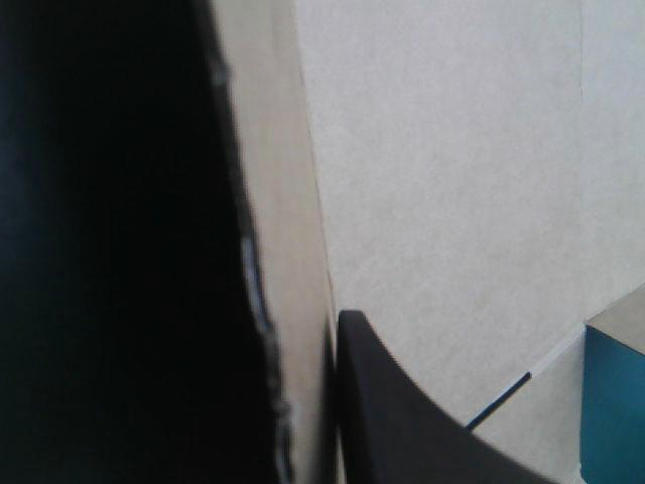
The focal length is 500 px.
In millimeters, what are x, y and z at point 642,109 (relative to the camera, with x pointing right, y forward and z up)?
(193, 299, 64)

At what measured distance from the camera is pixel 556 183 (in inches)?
9.74

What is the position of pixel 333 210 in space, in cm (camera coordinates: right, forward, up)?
(0.5, 15.8, 0.2)

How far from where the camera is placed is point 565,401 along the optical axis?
0.281m

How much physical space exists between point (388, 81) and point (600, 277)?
0.667ft

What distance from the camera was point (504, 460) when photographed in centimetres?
6.2

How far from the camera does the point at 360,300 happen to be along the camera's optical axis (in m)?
0.170

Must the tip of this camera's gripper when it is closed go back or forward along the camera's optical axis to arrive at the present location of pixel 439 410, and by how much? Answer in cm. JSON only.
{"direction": "back", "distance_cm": 4.4}

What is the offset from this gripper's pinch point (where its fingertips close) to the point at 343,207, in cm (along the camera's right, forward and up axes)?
(0.6, 4.0, 3.5)

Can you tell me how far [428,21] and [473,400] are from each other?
0.160 m

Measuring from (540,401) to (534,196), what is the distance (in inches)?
4.34

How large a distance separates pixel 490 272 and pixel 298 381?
154 mm

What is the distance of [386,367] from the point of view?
0.089 metres

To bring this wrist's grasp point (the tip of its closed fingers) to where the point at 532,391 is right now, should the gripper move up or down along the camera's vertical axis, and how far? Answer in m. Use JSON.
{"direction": "down", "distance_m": 0.057}

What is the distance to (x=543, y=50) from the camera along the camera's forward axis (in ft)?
0.740

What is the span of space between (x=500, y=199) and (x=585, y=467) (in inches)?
7.83

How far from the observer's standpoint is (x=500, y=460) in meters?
0.062

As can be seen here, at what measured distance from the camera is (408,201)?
18.1 cm

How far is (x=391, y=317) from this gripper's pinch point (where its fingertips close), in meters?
0.067

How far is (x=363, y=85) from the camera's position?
16.0 cm

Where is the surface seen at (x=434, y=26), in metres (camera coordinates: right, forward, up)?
(0.041, 0.179, 0.068)

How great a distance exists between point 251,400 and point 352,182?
3.72 inches

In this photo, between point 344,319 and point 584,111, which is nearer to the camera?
point 344,319

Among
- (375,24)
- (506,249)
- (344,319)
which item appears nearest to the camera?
(344,319)

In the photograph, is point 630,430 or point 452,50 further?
point 630,430

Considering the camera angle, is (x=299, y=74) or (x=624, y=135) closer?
(x=299, y=74)

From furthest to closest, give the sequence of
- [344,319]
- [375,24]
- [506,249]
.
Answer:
1. [506,249]
2. [375,24]
3. [344,319]
